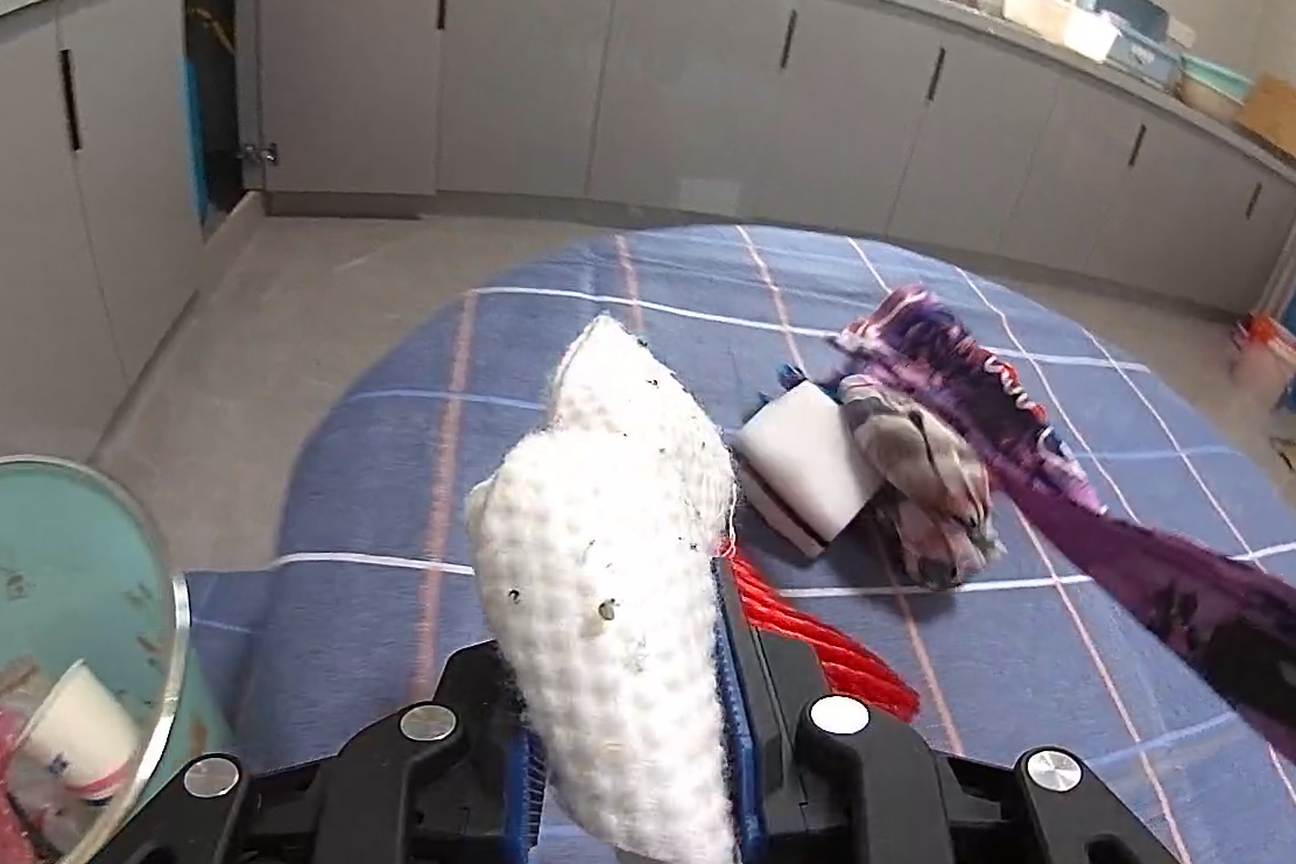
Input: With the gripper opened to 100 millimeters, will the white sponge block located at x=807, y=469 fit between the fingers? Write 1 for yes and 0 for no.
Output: 1
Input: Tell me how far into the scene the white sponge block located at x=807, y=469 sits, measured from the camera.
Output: 0.28 meters
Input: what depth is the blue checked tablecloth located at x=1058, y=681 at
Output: 0.24 meters
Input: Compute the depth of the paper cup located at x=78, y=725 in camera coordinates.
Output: 0.25 meters
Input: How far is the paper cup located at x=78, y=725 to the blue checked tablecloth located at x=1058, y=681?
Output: 0.44 meters
